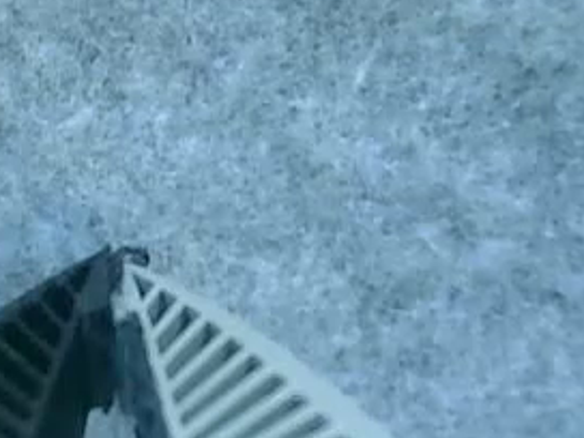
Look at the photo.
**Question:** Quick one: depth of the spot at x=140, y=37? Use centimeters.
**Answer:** 13.4 centimeters

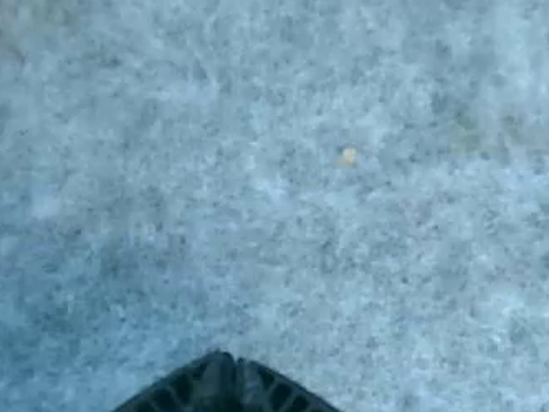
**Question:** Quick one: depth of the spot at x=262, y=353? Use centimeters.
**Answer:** 13.2 centimeters

